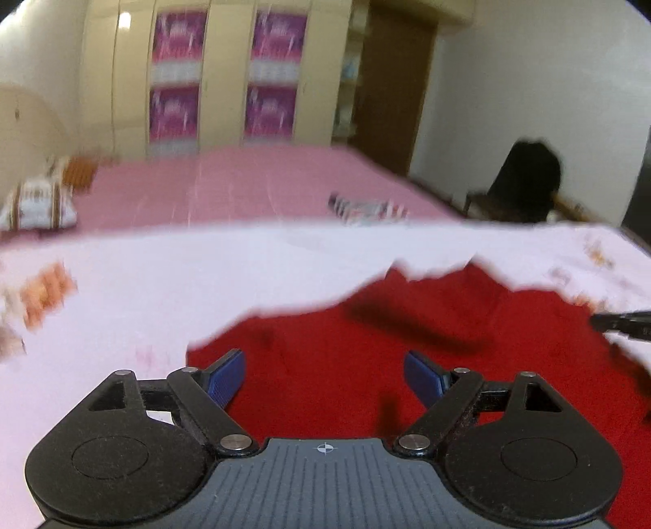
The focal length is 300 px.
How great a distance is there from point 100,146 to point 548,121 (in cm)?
356.1

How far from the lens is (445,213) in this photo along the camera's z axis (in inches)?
45.25

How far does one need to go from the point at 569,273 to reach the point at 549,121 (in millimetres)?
2330

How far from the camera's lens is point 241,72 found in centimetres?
186.3

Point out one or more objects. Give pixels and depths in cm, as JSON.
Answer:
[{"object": "white floral bedsheet", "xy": [143, 293], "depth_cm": 21.0}, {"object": "dark chair", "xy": [525, 183], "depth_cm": 193.2}, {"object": "red garment", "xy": [366, 363], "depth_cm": 18.4}]

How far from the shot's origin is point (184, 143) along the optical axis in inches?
80.39

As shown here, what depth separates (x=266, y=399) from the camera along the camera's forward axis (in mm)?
153

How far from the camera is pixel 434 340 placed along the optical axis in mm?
201

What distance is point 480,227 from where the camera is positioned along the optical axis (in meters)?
0.418

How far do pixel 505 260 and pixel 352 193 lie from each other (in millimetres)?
896

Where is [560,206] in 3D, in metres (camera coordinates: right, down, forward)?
(1.635, -0.527, 1.594)

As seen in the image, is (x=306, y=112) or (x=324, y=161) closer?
(x=324, y=161)

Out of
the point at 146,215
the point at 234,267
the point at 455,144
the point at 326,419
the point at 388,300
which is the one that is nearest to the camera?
the point at 326,419

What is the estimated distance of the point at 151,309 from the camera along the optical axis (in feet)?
0.650

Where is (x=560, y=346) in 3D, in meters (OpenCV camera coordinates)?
(0.212, 0.058, 0.210)

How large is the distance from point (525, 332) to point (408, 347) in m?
0.122

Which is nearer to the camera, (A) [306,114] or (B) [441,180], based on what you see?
(A) [306,114]

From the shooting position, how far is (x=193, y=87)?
1797mm
